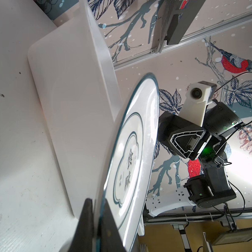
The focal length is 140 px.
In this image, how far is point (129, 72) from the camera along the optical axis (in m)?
0.991

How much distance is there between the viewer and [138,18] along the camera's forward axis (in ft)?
2.028

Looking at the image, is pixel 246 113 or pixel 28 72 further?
pixel 246 113

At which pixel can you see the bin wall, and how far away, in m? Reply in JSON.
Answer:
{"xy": [69, 98], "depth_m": 0.244}

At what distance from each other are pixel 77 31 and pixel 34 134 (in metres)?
0.182

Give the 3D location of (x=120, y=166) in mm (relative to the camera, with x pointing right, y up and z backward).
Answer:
(-7, -35, -134)

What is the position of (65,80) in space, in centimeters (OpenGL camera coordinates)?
(-11.0, 7.7, -23.9)

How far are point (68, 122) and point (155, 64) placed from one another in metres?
0.861

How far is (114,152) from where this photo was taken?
0.087m

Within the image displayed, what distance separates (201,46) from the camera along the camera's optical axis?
3.132ft

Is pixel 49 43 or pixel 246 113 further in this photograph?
pixel 246 113

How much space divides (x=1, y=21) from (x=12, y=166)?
0.232 meters

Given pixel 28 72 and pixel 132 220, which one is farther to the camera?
pixel 28 72

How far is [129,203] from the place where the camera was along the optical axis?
175 millimetres

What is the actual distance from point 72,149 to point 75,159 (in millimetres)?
19

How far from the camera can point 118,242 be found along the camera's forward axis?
0.063 metres

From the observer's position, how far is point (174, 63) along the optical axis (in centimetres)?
96.8

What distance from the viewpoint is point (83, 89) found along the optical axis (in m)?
0.235
